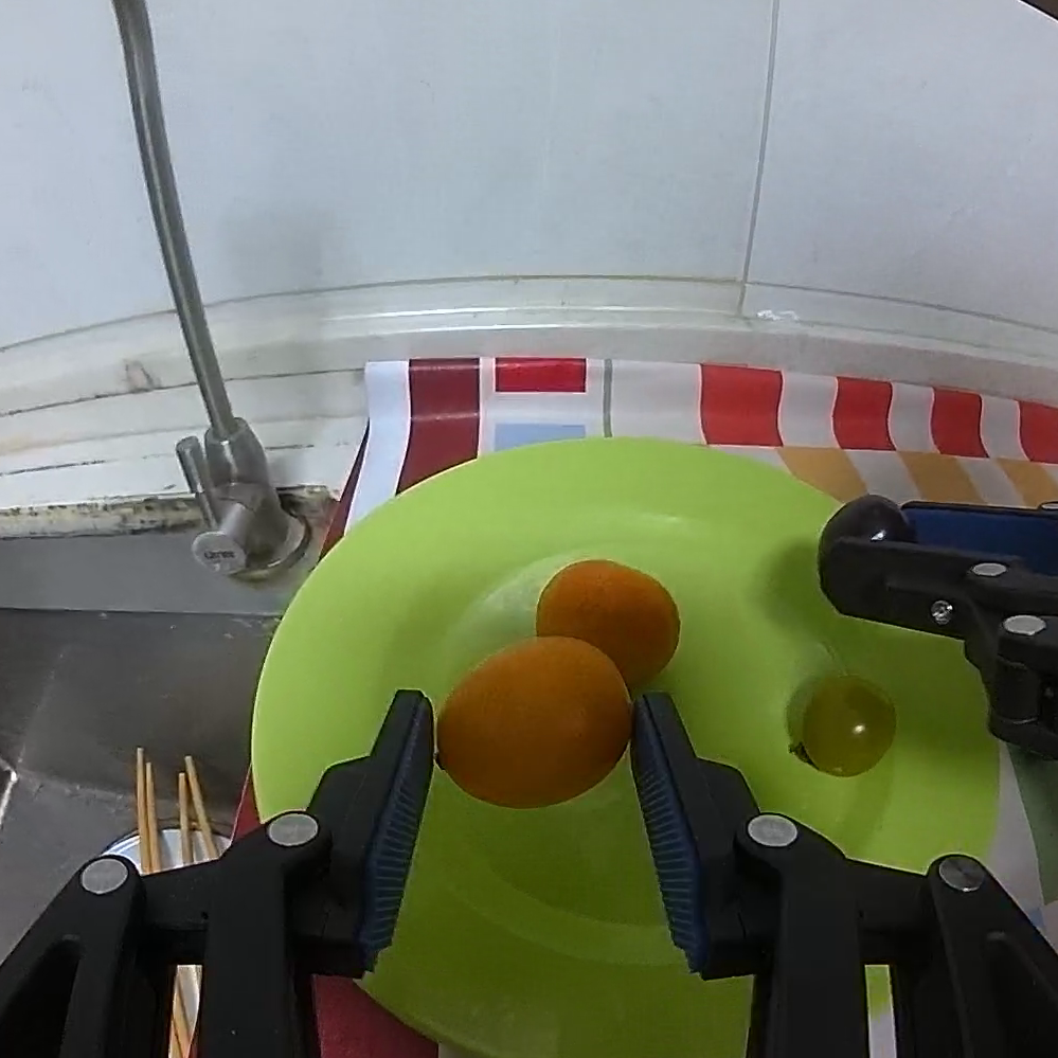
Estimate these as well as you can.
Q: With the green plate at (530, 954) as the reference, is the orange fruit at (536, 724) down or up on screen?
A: up
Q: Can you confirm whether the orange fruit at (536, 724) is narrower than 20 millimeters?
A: no
